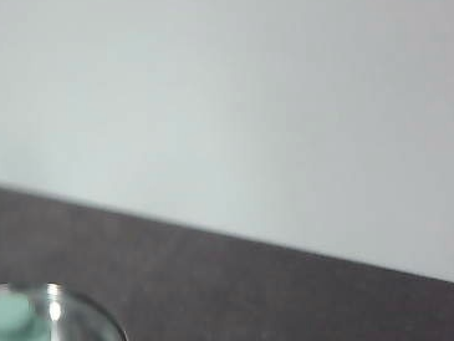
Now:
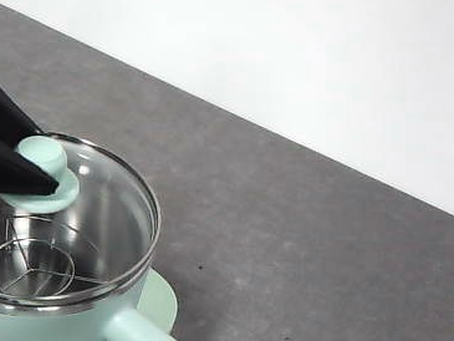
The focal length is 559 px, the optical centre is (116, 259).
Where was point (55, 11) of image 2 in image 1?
[13, 171]
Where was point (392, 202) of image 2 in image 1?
[353, 274]
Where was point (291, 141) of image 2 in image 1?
[247, 238]
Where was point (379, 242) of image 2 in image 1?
[350, 313]
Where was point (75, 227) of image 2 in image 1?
out of view
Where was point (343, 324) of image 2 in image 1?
out of view
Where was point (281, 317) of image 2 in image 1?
out of view
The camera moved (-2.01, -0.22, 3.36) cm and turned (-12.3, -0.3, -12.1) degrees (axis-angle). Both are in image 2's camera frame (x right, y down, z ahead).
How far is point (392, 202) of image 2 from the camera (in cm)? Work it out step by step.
Same point in image 1: (353, 274)
Lens distortion: small
Without the rotation = (353, 274) rotated by (12.3, 0.3, 12.1) degrees = (363, 204)
Parallax in x = 363 - 392 = -29 px
Pixels from centre = 363 - 116 = 247 px
Depth = (focal length × move right - pixels from centre × move ahead) / parallax = (559 × (-2.01) - 247 × 3.36) / (-29) = (-1123.59 - 829.92) / (-29) = -1953.51 / (-29) = 67.4 cm
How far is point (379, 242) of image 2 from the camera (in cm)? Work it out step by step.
Same point in image 1: (350, 313)
Lens distortion: small
Without the rotation = (350, 313) rotated by (12.3, 0.3, 12.1) degrees = (348, 242)
Parallax in x = 348 - 379 = -31 px
Pixels from centre = 348 - 116 = 232 px
Depth = (focal length × move right - pixels from centre × move ahead) / parallax = (559 × (-2.01) - 232 × 3.36) / (-31) = (-1123.59 - 779.52) / (-31) = -1903.11 / (-31) = 61.4 cm
